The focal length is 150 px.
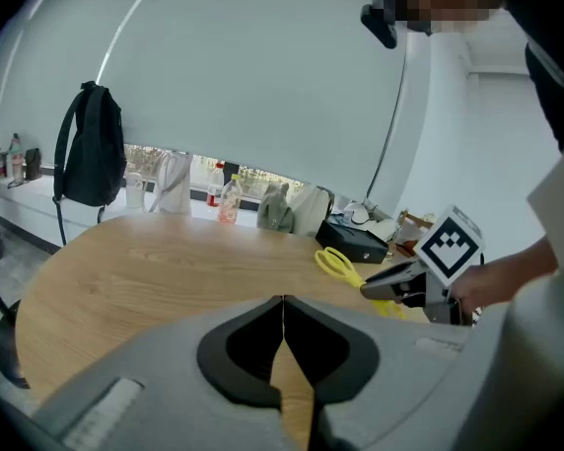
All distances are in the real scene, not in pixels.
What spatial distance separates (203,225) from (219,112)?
20.13 inches

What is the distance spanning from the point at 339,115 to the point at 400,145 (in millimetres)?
473

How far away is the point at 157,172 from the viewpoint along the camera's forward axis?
522 mm

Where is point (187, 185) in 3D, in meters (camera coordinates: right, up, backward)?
(-0.342, 0.145, -0.478)

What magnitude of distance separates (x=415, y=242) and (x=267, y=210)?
1126 mm

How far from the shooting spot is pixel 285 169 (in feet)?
2.382

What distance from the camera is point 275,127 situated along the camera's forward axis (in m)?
0.625

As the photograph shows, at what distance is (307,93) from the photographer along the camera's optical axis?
1.905 ft

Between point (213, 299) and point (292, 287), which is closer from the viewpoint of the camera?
point (213, 299)

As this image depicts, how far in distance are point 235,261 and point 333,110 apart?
2.833 ft

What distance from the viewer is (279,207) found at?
58.5 centimetres

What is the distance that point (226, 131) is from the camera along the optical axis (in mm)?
576

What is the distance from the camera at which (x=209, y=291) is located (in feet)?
0.716

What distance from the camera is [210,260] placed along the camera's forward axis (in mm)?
287

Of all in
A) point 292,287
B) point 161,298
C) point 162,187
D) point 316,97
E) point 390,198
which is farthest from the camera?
point 390,198

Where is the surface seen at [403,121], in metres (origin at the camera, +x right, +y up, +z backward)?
(0.825, 0.703, -0.702)

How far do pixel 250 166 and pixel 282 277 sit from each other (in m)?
0.559

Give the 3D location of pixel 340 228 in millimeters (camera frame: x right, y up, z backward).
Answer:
(224, -12, -543)

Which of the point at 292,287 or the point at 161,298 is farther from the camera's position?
the point at 292,287

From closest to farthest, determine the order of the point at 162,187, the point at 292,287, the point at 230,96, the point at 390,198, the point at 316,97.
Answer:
1. the point at 292,287
2. the point at 162,187
3. the point at 230,96
4. the point at 316,97
5. the point at 390,198

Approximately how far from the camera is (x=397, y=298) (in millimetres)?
169

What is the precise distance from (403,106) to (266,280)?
1.363 metres

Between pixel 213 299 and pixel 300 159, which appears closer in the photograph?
pixel 213 299
